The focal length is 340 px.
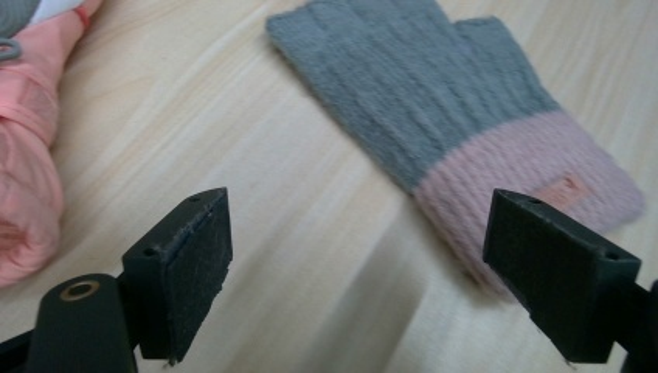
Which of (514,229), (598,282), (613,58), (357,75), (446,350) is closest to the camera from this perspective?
(598,282)

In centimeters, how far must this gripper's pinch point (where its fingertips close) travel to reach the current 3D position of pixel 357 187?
2.4

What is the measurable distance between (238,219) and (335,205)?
37mm

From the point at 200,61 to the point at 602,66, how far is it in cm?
21.0

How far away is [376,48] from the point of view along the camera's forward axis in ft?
0.494

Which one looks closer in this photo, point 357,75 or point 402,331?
point 402,331

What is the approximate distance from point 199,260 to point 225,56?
11.2cm

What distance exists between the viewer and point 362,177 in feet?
0.453

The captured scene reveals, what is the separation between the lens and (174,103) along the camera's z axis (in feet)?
0.463

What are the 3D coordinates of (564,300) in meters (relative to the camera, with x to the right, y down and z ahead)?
(0.048, 0.023, 0.068)

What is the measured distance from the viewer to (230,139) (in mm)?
138

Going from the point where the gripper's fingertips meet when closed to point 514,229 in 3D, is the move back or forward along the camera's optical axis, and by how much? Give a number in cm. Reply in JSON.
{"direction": "back", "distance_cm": 3.2}

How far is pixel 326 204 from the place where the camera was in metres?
0.132

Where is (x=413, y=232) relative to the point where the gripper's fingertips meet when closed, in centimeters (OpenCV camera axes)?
(2.3, 1.0, 1.8)

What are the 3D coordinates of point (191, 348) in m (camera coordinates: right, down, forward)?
(-0.044, 0.052, 0.107)

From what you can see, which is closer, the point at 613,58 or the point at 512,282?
the point at 512,282

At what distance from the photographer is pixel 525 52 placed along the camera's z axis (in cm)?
18.0

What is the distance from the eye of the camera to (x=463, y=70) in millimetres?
151

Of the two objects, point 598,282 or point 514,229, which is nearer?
point 598,282

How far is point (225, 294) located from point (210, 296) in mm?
37

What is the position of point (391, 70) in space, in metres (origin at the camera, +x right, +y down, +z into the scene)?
(0.027, -0.050, 0.146)

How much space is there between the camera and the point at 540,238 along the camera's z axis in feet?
0.240

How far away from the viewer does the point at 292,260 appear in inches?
4.79

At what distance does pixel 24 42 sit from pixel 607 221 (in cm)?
21.4

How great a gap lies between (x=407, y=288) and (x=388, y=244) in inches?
0.67

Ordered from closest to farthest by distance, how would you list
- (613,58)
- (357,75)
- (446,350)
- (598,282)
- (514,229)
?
1. (598,282)
2. (514,229)
3. (446,350)
4. (357,75)
5. (613,58)

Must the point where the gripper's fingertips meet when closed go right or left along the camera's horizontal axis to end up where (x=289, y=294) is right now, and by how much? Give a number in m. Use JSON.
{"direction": "left", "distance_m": 0.023}
